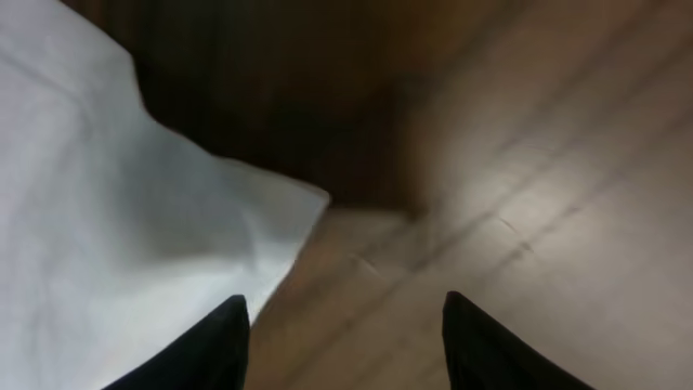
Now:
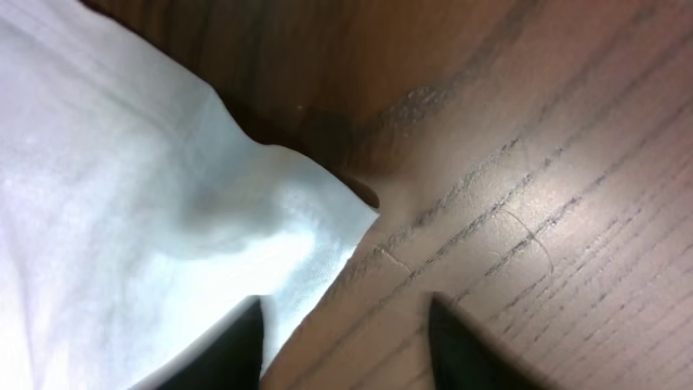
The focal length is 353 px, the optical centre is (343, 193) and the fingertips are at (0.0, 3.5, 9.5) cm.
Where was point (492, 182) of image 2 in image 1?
[485, 187]
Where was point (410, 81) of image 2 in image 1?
[394, 70]
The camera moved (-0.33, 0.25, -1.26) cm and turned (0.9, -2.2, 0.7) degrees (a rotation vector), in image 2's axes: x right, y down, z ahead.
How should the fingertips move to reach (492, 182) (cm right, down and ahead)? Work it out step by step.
In image 1: (485, 187)
Lens distortion: small
With the camera's turn undone = (485, 187) rotated by (-0.9, 2.2, -0.7) degrees = (501, 191)
Disparity in x = 501 - 492 = 9 px, too small to triangulate
Depth ~ 10.5 cm
Right of the camera = (x - centre x) * depth / focal length = (492 - 343) * 10.5 / 353 = 4.4 cm
Down from the camera = (y - centre y) * depth / focal length = (182 - 193) * 10.5 / 353 = -0.3 cm
From the fingertips = (right, down, depth) - fingertips = (4.4, -0.3, 10.5) - (0.0, 3.5, 9.5) = (4.4, -3.8, 1.0) cm
Between the fingers? no
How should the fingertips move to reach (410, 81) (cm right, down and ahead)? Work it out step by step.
In image 1: (394, 70)
Lens distortion: small
With the camera's turn undone = (394, 70) rotated by (-0.9, 2.2, -0.7) degrees = (406, 75)
Disparity in y = 75 - 81 = -6 px, too small to triangulate
Depth ~ 9.7 cm
Right of the camera = (x - centre x) * depth / focal length = (410 - 343) * 9.7 / 353 = 1.8 cm
Down from the camera = (y - centre y) * depth / focal length = (81 - 193) * 9.7 / 353 = -3.1 cm
From the fingertips = (right, down, depth) - fingertips = (1.8, -3.1, 9.7) - (0.0, 3.5, 9.5) = (1.8, -6.6, 0.2) cm
Between the fingers? no
